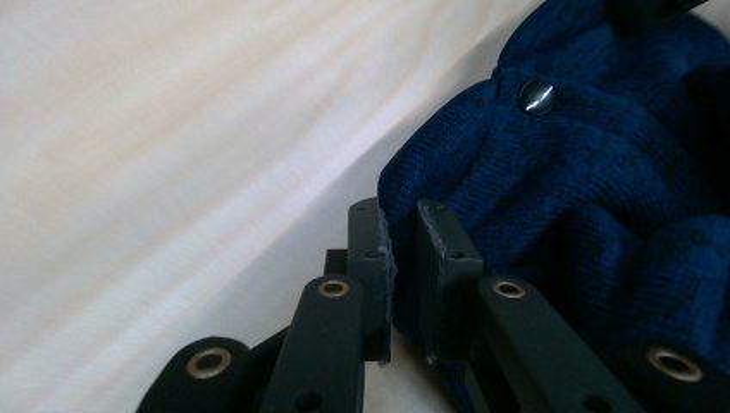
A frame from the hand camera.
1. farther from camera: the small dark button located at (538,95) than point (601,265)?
Yes
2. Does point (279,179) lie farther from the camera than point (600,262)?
Yes
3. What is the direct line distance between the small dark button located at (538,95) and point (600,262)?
About 55 millimetres.
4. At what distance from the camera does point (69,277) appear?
Looks like 118 millimetres.
